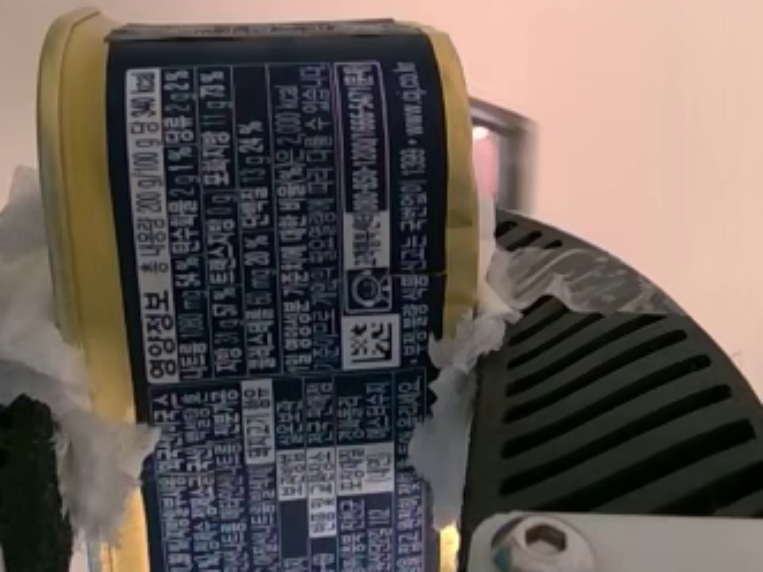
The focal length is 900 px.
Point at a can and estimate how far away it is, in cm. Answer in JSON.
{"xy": [259, 187], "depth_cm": 10.1}
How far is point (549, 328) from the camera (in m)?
0.103
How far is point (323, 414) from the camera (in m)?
0.107
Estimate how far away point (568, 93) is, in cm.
51.5
